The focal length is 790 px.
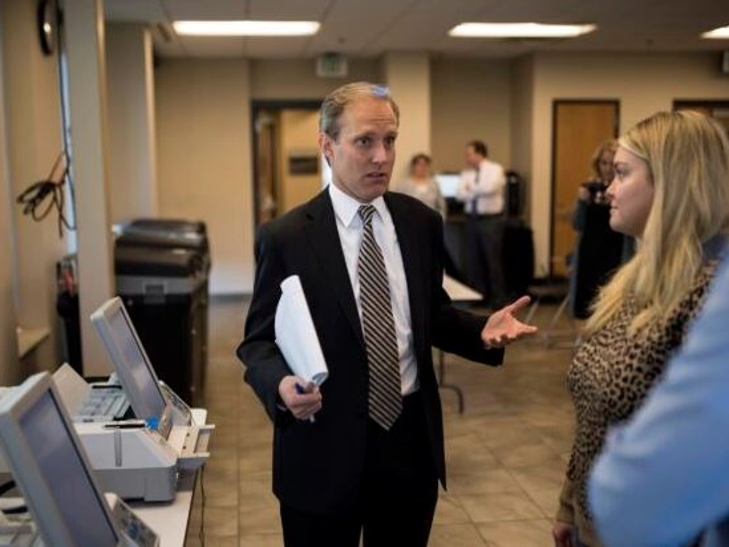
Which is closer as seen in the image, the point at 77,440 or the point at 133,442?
the point at 77,440

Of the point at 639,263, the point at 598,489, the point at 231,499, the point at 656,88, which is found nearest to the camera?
the point at 598,489

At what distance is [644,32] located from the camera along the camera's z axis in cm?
747

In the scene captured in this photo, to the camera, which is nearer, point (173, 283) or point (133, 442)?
point (133, 442)

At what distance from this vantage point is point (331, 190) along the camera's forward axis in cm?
182

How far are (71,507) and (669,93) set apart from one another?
9008 millimetres

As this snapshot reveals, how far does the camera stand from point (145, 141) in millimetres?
6599

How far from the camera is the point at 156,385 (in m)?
1.97

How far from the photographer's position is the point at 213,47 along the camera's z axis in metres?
8.00

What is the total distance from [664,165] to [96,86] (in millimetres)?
3206

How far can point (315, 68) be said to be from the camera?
8.95 m

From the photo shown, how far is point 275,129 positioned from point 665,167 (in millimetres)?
10542

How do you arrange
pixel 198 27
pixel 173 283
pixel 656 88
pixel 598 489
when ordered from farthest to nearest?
pixel 656 88 → pixel 198 27 → pixel 173 283 → pixel 598 489

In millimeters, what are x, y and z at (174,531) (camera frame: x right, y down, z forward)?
(-380, 517, 1578)

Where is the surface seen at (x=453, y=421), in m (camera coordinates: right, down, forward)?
(0.54, 0.90, 4.79)

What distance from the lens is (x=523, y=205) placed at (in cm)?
901

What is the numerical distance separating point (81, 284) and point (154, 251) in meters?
0.61

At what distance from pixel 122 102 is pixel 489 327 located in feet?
18.0

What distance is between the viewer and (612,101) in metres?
8.87

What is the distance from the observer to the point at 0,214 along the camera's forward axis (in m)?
3.29

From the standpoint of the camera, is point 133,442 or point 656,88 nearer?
point 133,442

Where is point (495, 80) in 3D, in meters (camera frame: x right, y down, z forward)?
(1.57, -2.31, 9.43)

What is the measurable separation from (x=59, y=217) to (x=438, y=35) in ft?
14.1
